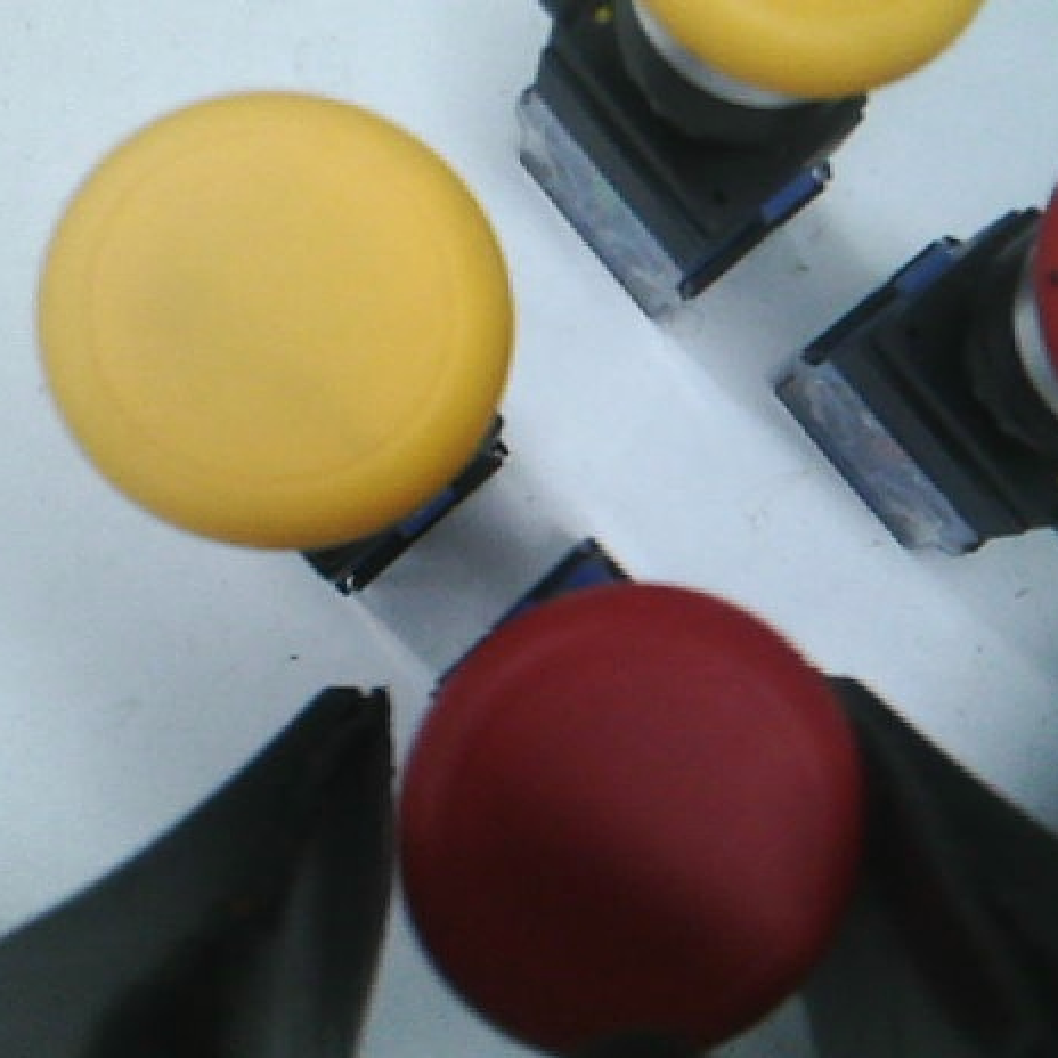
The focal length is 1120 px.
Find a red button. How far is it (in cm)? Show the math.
Location: (630, 810)
Endpoints: (402, 819), (858, 819)
Apparent size = 858 - 402 = 456 px
Actual size: about 3.8 cm
Distance = focal length * actual size / apparent size = 1120 * 3.8 / 456 = 9.3 cm
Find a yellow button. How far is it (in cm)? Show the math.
Location: (274, 290)
Endpoints: (39, 320), (511, 320)
Apparent size = 511 - 39 = 472 px
Actual size: about 3.8 cm
Distance = focal length * actual size / apparent size = 1120 * 3.8 / 472 = 9.0 cm
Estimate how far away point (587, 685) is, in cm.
9.4
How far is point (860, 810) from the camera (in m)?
0.097
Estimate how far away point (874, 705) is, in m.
0.111
